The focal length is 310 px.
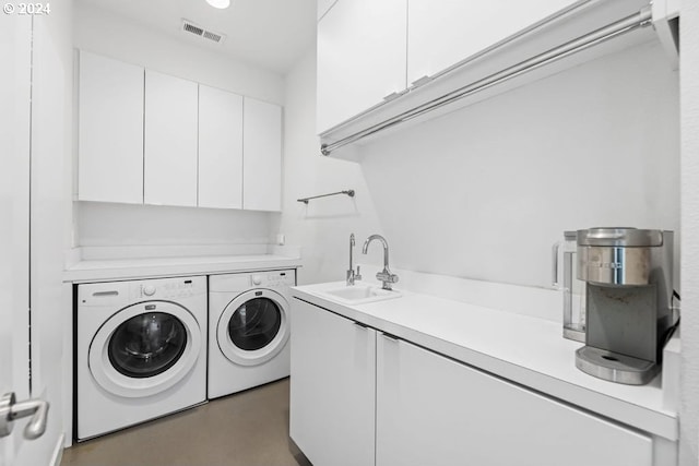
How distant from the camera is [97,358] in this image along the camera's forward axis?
70.7 inches

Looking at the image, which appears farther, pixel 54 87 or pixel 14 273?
pixel 54 87

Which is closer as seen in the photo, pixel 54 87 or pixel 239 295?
pixel 54 87

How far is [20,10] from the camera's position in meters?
0.72

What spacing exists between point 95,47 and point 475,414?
3247 mm

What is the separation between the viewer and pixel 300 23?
237 centimetres

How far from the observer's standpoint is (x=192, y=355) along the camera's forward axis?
209cm

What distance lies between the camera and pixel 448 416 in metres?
0.89

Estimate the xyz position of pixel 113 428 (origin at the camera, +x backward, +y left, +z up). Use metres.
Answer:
(-1.86, 1.43, -1.18)

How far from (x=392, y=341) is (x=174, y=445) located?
160cm

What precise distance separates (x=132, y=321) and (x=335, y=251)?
140 cm

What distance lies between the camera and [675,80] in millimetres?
865

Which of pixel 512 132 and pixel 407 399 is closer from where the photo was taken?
pixel 407 399

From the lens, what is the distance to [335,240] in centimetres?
230

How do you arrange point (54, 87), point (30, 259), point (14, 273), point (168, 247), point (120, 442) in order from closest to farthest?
point (14, 273) < point (30, 259) < point (54, 87) < point (120, 442) < point (168, 247)

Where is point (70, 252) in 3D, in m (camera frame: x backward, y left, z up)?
(-1.97, 1.79, -0.13)

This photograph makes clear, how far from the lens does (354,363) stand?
1227mm

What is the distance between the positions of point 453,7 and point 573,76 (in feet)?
1.59

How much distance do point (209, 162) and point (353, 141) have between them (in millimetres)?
1478

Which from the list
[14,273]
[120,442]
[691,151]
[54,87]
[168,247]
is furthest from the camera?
[168,247]

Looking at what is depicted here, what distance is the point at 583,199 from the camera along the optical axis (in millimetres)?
1049

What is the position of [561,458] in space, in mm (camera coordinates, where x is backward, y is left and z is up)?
(-664, -460, -490)

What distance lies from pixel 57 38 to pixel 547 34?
2.31m
